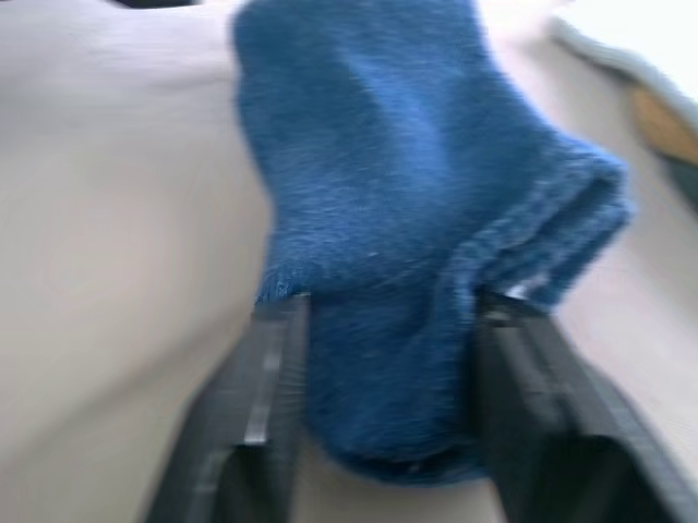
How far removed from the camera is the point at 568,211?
0.286 ft

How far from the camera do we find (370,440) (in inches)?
3.08

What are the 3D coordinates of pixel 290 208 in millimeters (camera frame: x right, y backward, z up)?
(-14, -109, 13)

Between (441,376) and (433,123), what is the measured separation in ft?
0.236

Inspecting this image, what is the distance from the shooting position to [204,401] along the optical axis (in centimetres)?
6.2

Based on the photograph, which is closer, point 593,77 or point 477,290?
point 477,290

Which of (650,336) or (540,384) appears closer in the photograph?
(540,384)

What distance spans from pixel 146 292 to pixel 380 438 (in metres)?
0.077

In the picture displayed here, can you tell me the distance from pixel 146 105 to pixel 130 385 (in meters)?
0.114

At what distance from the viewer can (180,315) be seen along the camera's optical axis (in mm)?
114

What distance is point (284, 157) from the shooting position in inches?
4.83

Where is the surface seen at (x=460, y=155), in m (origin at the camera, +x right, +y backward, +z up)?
(0.030, -0.111, 0.027)

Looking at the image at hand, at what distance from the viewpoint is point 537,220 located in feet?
0.279

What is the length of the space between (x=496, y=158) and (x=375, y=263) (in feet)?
0.128

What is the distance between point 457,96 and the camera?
0.122 meters

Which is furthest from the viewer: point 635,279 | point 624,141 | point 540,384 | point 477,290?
point 624,141

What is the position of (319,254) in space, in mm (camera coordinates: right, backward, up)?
(-6, -97, 2)

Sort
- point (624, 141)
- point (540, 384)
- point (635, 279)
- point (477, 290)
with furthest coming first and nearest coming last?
point (624, 141), point (635, 279), point (477, 290), point (540, 384)

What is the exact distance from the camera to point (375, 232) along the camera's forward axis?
0.327 feet

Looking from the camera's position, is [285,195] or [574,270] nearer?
[574,270]

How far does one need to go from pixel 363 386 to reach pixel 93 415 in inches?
2.58

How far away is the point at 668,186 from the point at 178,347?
0.494ft

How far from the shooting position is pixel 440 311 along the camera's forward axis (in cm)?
8.3
